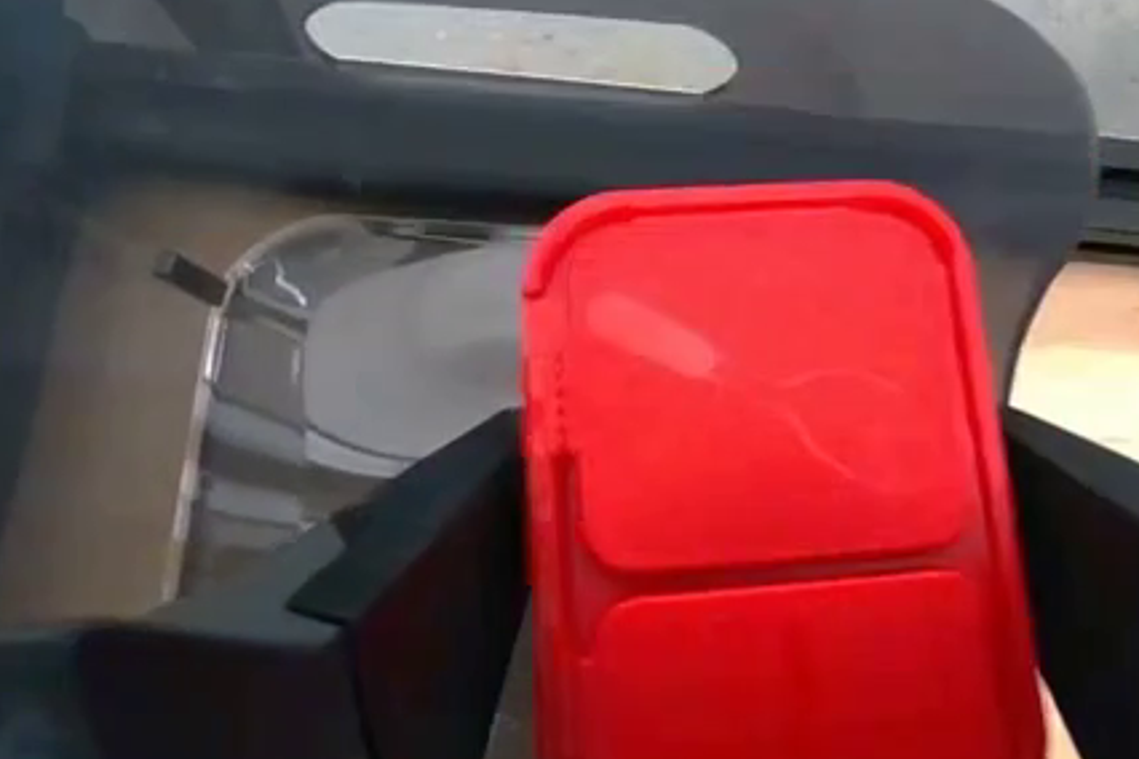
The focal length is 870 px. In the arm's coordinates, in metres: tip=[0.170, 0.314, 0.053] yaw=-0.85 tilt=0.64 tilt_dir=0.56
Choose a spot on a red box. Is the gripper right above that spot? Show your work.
Red box: at (760, 458)
Where the gripper would land: (747, 456)
Error right in the picture ≈ -0.004 m
Error up in the picture ≈ -0.003 m
Picture right, in the arm's axes = (cos(yaw), sin(yaw)) = (cos(-0.85), sin(-0.85)) = (0.660, -0.751)
Picture up, in the arm's axes = (-sin(yaw), cos(yaw)) = (0.751, 0.660)
Move = error right * picture right + error up * picture up = -0.004 * (0.660, -0.751) + (-0.003) * (0.751, 0.660) = (-0.005, 0.001) m
Target = tip + move = (0.170, 0.314) + (-0.005, 0.001) = (0.165, 0.315) m
Distance to move = sqrt((-0.005)^2 + 0.001^2) = 0.005 m
Lined up (within 0.02 m)? 0.005 < 0.02, so yes
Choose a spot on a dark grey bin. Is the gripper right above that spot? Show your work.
Dark grey bin: at (73, 164)
Where the gripper would land: (747, 456)
Error right in the picture ≈ -0.113 m
Error up in the picture ≈ 0.055 m
Picture right, in the arm's axes = (cos(yaw), sin(yaw)) = (cos(-0.85), sin(-0.85)) = (0.660, -0.751)
Picture up, in the arm's axes = (-sin(yaw), cos(yaw)) = (0.751, 0.660)
Move = error right * picture right + error up * picture up = -0.113 * (0.660, -0.751) + 0.055 * (0.751, 0.660) = (-0.033, 0.121) m
Target = tip + move = (0.170, 0.314) + (-0.033, 0.121) = (0.137, 0.435) m
Distance to move = sqrt((-0.033)^2 + 0.121^2) = 0.125 m
Lined up (within 0.02 m)? 0.125 >= 0.02, so no
